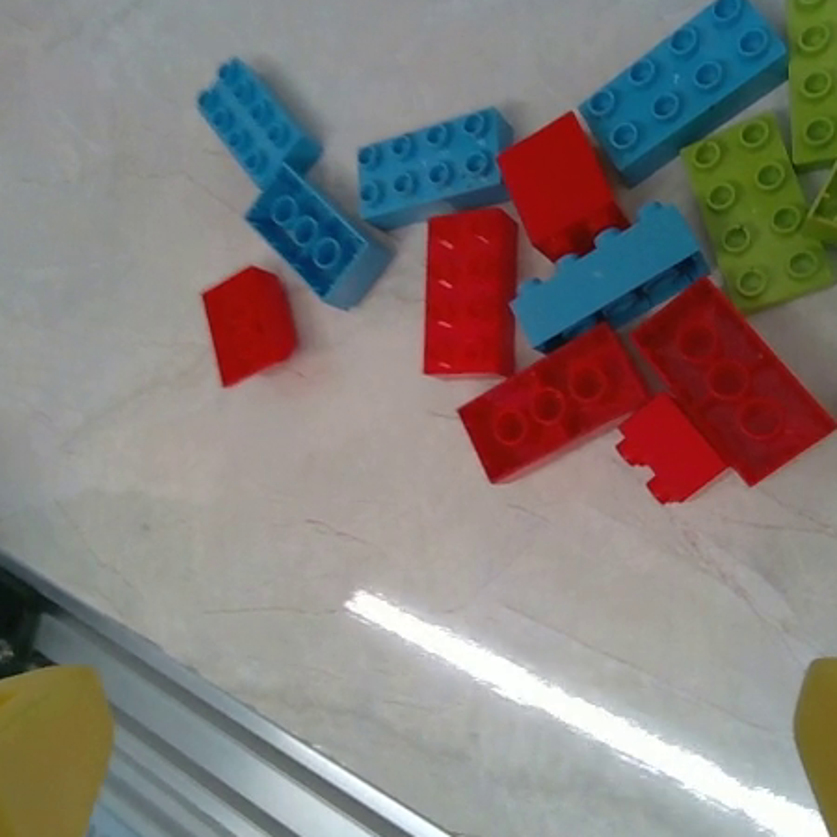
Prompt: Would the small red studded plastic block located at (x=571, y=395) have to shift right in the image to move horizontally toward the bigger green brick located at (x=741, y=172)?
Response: yes

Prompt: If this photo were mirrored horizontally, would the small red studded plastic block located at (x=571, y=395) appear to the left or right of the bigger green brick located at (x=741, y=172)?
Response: right

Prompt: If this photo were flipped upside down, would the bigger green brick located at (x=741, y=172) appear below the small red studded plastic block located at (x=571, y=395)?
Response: yes

